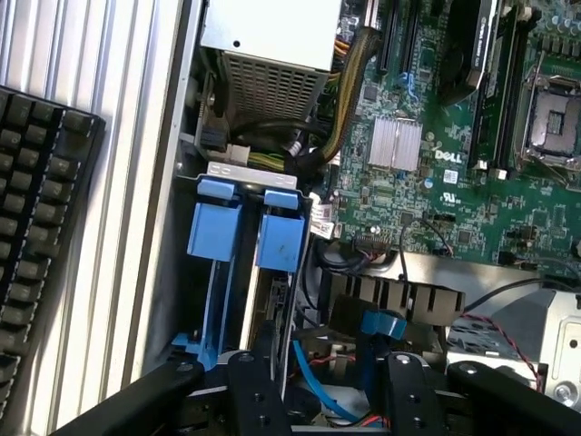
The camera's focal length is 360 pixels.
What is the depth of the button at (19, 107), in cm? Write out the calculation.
True size ≈ 2.2 cm
Edges: (15, 123), (23, 97)
Apparent size = √((23 - 15)² + (123 - 97)²) = 27 px
Distance = focal length · true size / apparent size = 360 · 2.2 / 27 = 29.3 cm
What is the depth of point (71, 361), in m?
0.330
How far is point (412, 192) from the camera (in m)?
0.329
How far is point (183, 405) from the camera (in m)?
0.090
